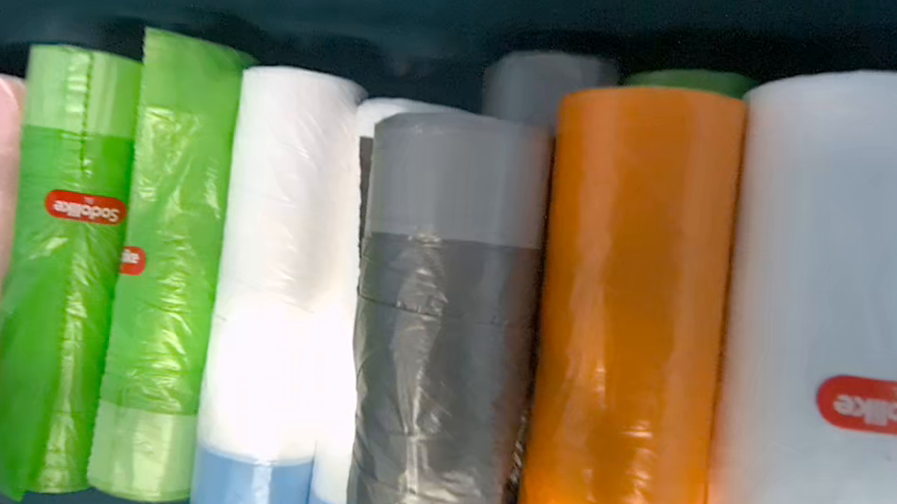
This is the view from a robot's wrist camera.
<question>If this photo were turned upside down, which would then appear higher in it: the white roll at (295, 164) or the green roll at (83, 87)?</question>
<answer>the white roll</answer>
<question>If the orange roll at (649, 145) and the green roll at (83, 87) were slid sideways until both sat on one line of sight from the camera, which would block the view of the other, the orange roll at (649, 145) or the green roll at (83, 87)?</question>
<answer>the orange roll</answer>
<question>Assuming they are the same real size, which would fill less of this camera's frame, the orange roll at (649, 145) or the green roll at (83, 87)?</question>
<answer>the green roll</answer>
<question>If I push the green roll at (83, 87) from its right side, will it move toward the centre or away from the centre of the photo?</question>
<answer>away from the centre</answer>
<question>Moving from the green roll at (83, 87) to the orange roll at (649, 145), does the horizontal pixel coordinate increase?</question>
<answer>yes</answer>
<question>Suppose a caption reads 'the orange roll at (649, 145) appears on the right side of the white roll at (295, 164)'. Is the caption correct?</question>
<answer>yes</answer>
